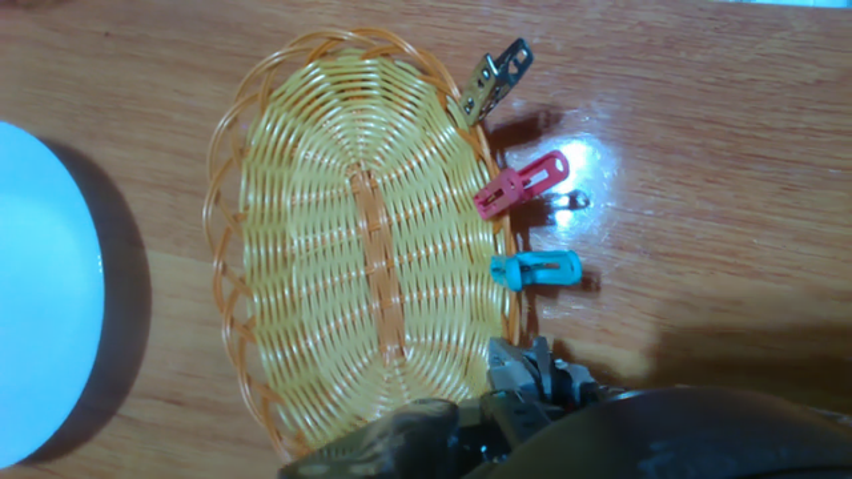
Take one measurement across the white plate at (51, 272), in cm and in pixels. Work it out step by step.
Physical span: about 15.5 cm
Edge pixels: (51, 153), (51, 435)
Apparent span = 435 - 153 = 282 px
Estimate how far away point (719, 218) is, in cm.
27.2
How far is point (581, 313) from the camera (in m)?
0.287
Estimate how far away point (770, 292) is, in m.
0.266
